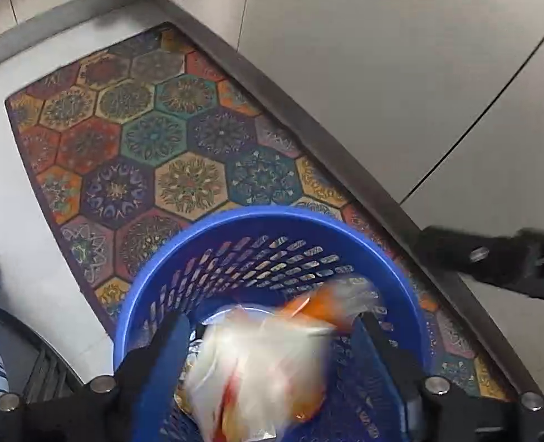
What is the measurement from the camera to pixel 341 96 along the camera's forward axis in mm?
474

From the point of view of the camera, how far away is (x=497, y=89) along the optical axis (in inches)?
11.20

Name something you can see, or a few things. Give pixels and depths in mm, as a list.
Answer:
- white wall (442,8): 278 mm
- colourful hexagon rug (163,152): 575 mm

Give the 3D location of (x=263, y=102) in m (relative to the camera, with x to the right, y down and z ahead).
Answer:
(-0.017, -0.240, 0.664)

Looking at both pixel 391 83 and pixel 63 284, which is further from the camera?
pixel 63 284

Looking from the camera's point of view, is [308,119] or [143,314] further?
[308,119]

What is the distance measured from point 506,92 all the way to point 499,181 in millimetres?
110

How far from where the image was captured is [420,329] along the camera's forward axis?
0.828ft

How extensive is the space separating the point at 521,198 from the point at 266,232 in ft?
0.994

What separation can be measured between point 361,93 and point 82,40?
2.380 ft

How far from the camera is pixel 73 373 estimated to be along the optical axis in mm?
378

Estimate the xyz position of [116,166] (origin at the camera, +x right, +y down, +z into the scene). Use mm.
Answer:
(-269, -96, 544)

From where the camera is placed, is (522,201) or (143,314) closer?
(143,314)

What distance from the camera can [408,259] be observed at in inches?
22.25

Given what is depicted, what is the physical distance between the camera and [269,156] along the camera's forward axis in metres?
0.613

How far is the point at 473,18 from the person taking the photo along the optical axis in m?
0.258

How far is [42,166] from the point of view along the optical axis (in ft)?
1.691

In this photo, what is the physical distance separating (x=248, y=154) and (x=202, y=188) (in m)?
0.110
